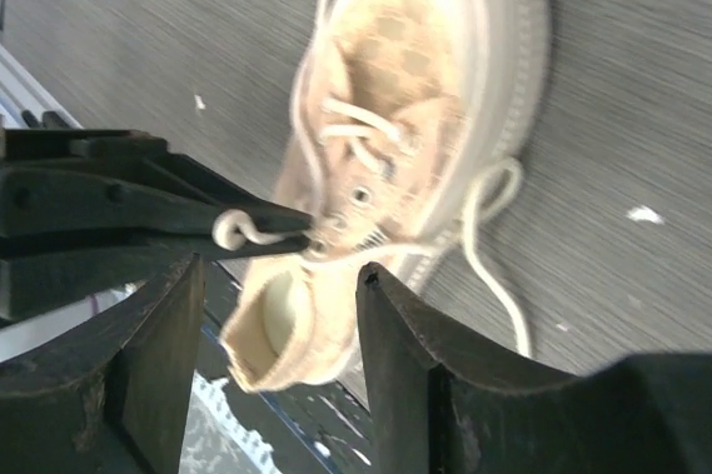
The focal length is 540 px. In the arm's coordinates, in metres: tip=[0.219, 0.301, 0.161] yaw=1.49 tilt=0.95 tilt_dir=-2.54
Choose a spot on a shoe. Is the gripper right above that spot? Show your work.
Shoe: at (422, 69)
Going straight down, the gripper lands at: (461, 208)
Error right in the image ≈ -0.018 m
Error up in the image ≈ 0.059 m
Image right, in the arm's axes = (cos(yaw), sin(yaw)) = (cos(1.49), sin(1.49)) = (0.081, 0.997)
Image up, in the arm's axes = (-sin(yaw), cos(yaw)) = (-0.997, 0.081)
Move = error right × image right + error up × image up = -0.018 × (0.081, 0.997) + 0.059 × (-0.997, 0.081) = (-0.060, -0.013) m
Target = tip + move = (0.219, 0.301) + (-0.060, -0.013) = (0.159, 0.288) m
Length of the move = √((-0.060)² + (-0.013)²) = 0.061 m
Lined up (within 0.02 m)? 0.061 ≥ 0.02, so no
